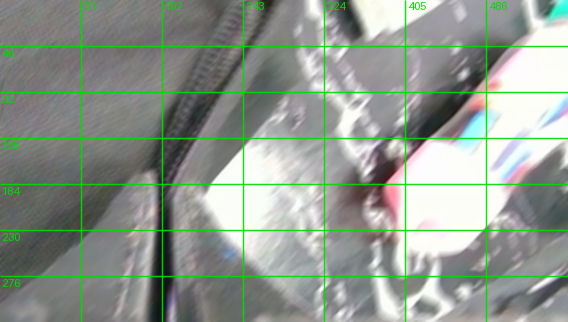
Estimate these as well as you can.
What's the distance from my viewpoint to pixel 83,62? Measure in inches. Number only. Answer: 8.3
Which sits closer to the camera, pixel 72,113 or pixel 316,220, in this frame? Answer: pixel 72,113
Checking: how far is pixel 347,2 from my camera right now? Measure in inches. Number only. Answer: 12.3
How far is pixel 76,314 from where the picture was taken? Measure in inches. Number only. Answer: 3.0
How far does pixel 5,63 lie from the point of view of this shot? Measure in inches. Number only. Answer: 8.0
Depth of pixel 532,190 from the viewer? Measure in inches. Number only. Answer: 15.0
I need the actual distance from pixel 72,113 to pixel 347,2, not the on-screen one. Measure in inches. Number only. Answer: 6.0
